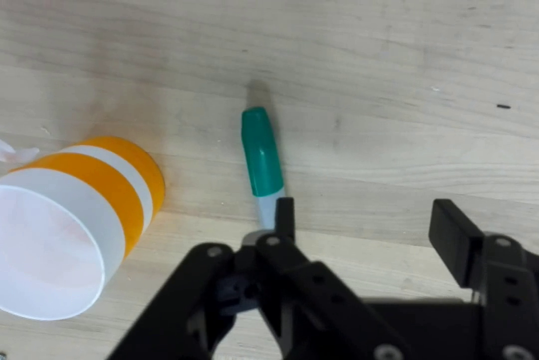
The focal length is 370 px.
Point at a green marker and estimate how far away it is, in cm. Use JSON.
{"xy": [258, 141], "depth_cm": 21.6}
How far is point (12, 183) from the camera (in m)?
0.159
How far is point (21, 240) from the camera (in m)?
0.190
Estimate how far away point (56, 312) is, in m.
0.179
